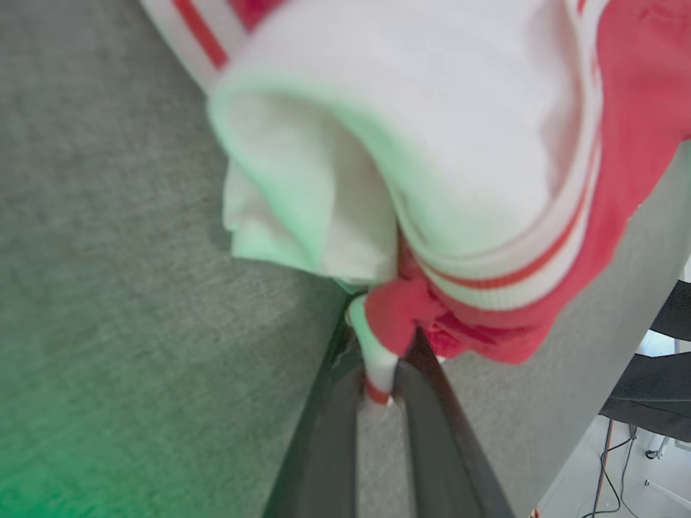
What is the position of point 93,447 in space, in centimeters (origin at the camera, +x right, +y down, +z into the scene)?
(-4.9, 3.7, 7.3)

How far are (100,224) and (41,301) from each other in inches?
0.65

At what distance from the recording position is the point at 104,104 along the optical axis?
6.9 cm

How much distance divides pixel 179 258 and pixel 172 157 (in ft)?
0.07

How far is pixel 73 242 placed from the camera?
6.8 centimetres

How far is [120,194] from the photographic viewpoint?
0.07 metres

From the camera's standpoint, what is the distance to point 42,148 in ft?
0.21

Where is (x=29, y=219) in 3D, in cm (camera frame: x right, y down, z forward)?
(-5.5, -0.7, 6.5)

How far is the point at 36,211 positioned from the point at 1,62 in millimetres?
26

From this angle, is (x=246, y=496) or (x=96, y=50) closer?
(x=96, y=50)

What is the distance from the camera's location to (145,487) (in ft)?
0.26

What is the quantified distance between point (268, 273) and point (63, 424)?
0.05 meters

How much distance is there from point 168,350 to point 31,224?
0.03m

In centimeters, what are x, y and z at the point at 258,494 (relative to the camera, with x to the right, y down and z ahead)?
(-2.1, 5.8, 9.0)

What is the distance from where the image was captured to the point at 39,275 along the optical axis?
0.07 metres

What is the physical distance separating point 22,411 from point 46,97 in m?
0.06

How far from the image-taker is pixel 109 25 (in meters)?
0.07

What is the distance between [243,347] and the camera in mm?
85

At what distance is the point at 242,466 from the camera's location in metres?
0.09
